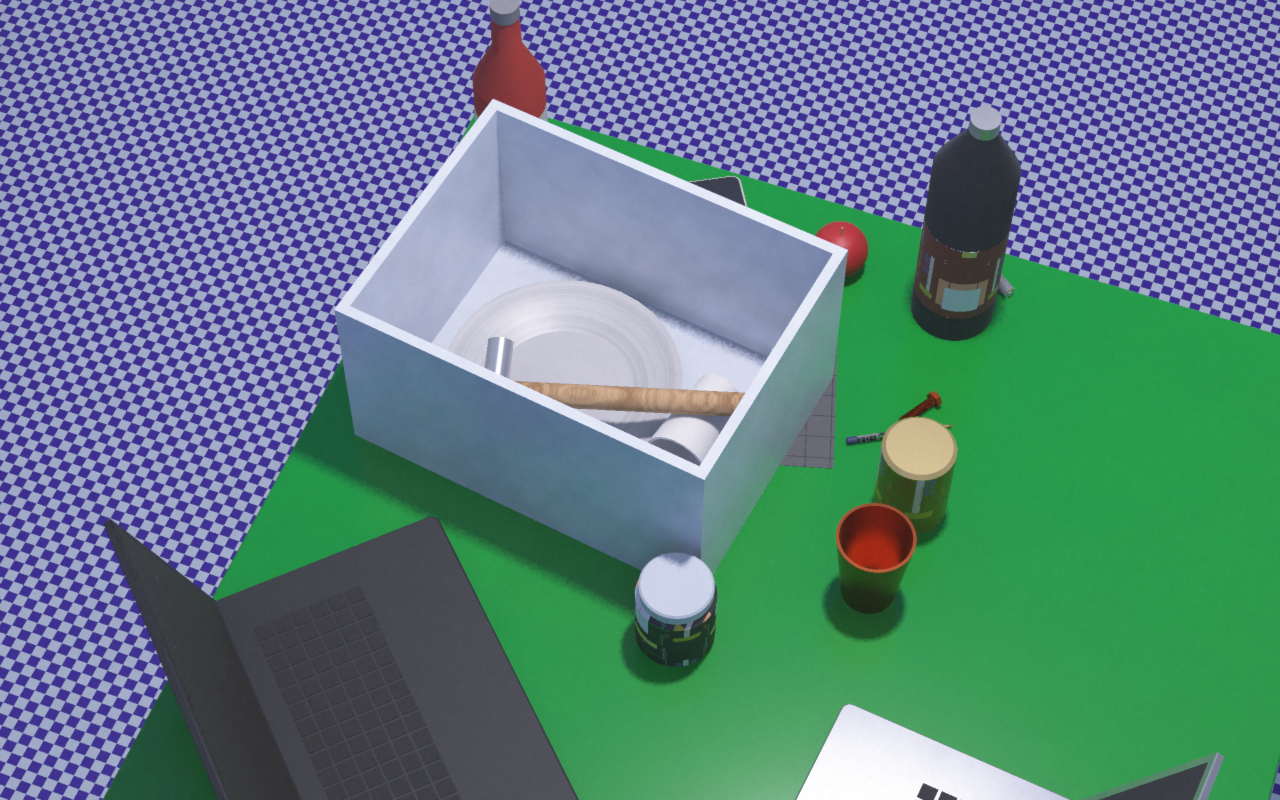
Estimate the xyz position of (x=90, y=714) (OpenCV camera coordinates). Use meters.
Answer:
(-0.735, 0.421, 3.399)

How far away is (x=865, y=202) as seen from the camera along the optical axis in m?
3.886

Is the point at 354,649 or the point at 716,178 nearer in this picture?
the point at 354,649

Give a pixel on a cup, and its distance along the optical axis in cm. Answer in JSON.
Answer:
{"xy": [873, 555], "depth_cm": 250.7}

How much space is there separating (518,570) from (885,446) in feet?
1.259

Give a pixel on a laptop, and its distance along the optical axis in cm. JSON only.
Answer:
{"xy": [347, 678], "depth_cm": 244.2}

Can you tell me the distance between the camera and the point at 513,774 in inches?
93.99

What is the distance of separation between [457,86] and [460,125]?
3.16 inches

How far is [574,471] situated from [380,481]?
24.8cm

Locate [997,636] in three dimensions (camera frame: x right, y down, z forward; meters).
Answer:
(0.350, 0.231, 2.484)

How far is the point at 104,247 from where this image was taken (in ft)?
12.577

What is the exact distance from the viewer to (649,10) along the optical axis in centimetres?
410.3

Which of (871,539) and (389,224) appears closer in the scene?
(871,539)

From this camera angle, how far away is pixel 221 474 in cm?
361.0

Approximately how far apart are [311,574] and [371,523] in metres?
0.086

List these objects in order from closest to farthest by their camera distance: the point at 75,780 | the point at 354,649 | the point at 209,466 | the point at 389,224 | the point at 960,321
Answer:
the point at 354,649, the point at 960,321, the point at 75,780, the point at 209,466, the point at 389,224

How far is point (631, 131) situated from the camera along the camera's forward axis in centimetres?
396.3

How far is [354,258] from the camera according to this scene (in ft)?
12.544

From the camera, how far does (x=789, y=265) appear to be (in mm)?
2519
